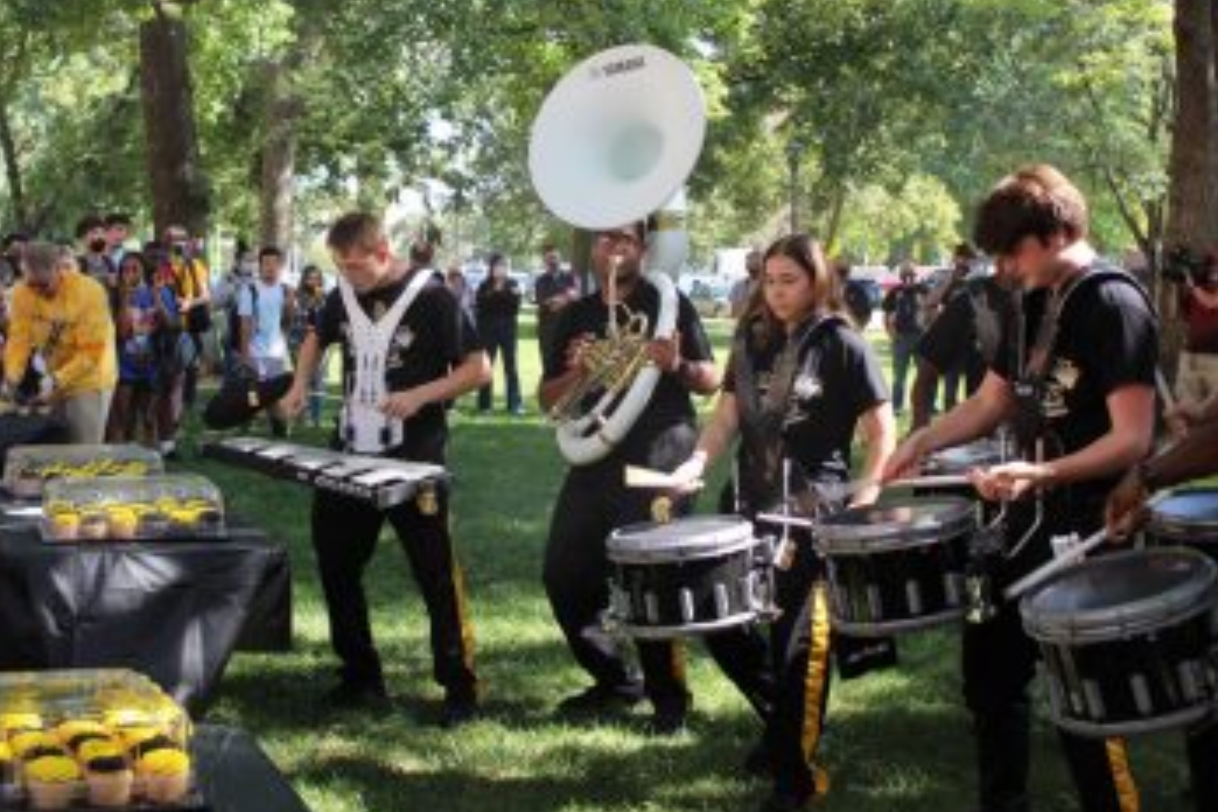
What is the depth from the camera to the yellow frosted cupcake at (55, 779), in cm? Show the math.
Edge pixels: (23, 774), (80, 774)
Actual size across the view ≈ 8.8 cm
Apparent size = 80 - 23 = 57 px
Focal length ≈ 1860 px
Depth = focal length · actual size / apparent size = 1860 · 8.8 / 57 = 287.2 cm
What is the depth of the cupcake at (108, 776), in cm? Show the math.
Edge pixels: (104, 736), (104, 808)
Actual size across the view ≈ 11.0 cm
Apparent size = 808 - 736 = 72 px
Depth = focal length · actual size / apparent size = 1860 · 11.0 / 72 = 284.2 cm
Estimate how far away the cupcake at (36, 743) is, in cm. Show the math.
Edge pixels: (12, 748), (58, 738)
Actual size across the view ≈ 7.4 cm
Apparent size = √((58 - 12)² + (748 - 738)²) = 47 px
Depth = focal length · actual size / apparent size = 1860 · 7.4 / 47 = 292.9 cm
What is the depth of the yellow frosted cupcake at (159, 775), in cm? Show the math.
Edge pixels: (134, 775), (192, 775)
Actual size across the view ≈ 9.0 cm
Apparent size = 192 - 134 = 58 px
Depth = focal length · actual size / apparent size = 1860 · 9.0 / 58 = 288.6 cm
